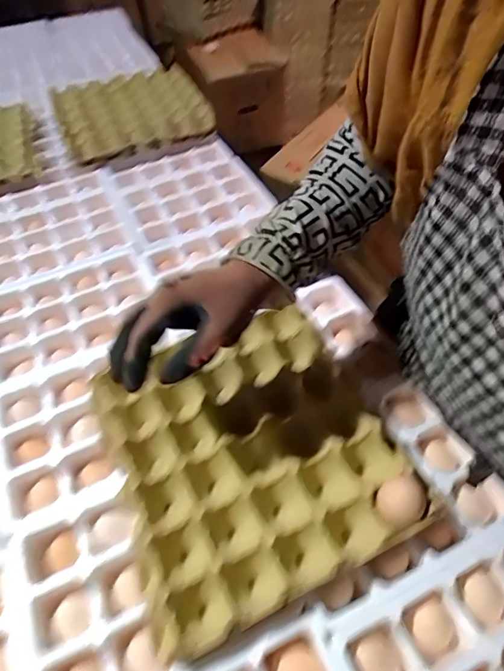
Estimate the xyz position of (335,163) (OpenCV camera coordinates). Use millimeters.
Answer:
(80, -164, 405)

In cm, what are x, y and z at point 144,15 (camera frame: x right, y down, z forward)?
(-57.9, -172.1, 228.4)

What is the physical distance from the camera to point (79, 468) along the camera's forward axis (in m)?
0.495

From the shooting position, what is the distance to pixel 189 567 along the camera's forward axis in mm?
400

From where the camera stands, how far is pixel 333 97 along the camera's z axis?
7.005 feet

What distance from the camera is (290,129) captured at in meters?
2.068

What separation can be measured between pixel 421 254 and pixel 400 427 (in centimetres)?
25.6

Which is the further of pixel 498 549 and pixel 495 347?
pixel 498 549

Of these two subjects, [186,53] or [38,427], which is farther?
[186,53]

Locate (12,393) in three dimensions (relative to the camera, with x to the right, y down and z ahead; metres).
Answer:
(-0.300, 0.073, 0.531)

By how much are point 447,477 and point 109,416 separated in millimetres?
369

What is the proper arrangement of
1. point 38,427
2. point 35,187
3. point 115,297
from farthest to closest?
point 35,187 → point 115,297 → point 38,427

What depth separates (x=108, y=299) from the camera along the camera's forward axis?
652 mm

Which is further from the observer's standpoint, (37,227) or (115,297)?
(37,227)

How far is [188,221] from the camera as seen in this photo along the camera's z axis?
74.1cm

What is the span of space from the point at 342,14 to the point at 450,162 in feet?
7.186

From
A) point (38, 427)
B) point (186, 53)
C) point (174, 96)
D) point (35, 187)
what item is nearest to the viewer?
point (38, 427)

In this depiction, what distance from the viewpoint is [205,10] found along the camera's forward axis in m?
1.800

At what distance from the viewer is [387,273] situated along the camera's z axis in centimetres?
119.8

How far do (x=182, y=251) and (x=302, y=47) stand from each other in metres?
1.751

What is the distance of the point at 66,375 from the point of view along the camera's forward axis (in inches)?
21.58

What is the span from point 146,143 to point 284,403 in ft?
2.135

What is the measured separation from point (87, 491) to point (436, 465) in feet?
1.260
